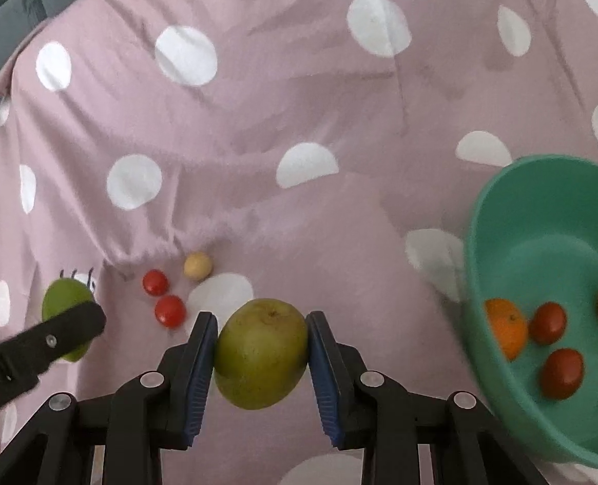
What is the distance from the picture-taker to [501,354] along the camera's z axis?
0.103 m

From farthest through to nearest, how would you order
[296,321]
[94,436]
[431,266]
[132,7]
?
[132,7]
[431,266]
[296,321]
[94,436]

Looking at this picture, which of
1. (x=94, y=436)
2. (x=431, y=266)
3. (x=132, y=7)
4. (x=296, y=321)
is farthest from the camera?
(x=132, y=7)

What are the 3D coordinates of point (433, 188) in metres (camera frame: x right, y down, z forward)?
(0.118, -0.046, 0.255)

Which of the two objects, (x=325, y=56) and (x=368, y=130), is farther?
(x=368, y=130)

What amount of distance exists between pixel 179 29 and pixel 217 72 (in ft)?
0.206

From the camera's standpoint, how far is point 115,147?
0.317 metres

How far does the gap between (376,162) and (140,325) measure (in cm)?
29.3

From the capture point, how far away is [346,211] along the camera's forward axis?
267 mm

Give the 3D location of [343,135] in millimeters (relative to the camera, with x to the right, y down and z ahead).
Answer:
(50, -116, 330)

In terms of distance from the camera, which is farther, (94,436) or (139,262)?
(139,262)

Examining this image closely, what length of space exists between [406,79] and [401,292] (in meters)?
0.230

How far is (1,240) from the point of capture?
31.8cm

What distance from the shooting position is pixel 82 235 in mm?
302

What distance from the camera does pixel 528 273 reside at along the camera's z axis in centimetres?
19.4

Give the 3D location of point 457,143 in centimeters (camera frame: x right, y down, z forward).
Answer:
(18.4, -11.0, 31.7)

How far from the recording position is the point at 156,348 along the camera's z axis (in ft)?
0.805

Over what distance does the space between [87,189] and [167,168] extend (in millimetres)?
99

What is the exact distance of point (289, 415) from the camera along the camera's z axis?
18.4cm

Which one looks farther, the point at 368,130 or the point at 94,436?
the point at 368,130

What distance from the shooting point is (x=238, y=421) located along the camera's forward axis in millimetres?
189

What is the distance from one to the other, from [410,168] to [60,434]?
33.9cm

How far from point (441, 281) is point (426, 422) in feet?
0.466
